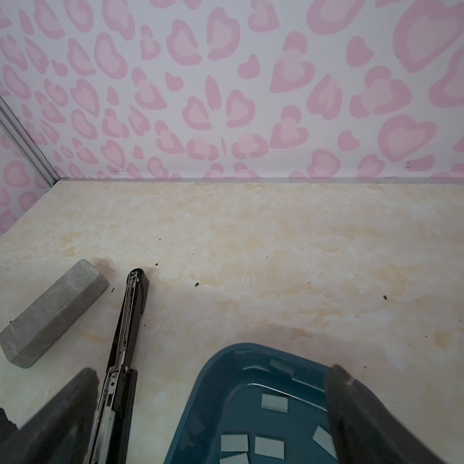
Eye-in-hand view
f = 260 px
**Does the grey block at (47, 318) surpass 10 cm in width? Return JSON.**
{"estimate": false}

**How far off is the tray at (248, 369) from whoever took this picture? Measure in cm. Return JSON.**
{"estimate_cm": 27.1}

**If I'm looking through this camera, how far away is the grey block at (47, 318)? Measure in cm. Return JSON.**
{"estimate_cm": 38.6}

